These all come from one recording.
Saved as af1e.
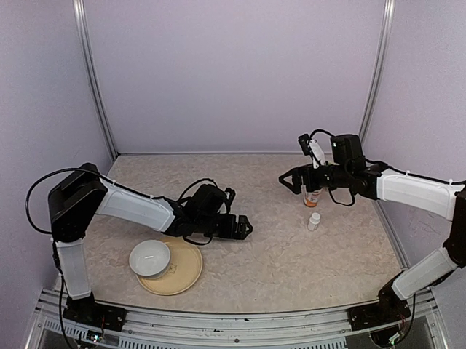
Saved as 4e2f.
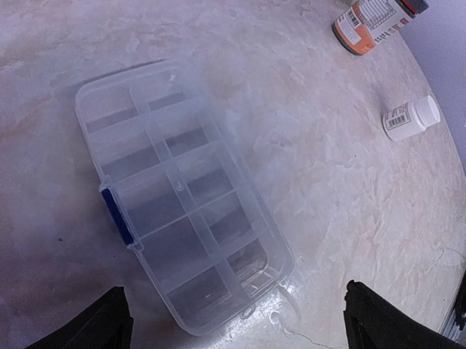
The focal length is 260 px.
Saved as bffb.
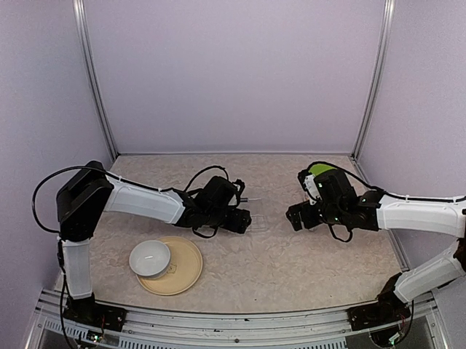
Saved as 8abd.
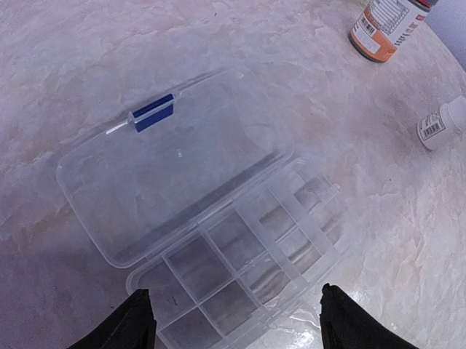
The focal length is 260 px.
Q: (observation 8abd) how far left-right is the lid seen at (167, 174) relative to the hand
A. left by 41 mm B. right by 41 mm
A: A
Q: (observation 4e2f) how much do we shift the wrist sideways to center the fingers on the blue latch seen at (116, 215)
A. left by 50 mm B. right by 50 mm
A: A
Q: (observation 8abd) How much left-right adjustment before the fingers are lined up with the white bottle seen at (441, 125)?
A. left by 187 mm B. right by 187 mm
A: B
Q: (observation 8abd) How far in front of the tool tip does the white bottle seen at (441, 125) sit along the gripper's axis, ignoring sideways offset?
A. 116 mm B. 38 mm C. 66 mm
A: A
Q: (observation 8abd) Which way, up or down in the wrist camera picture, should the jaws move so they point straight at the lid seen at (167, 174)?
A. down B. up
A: B
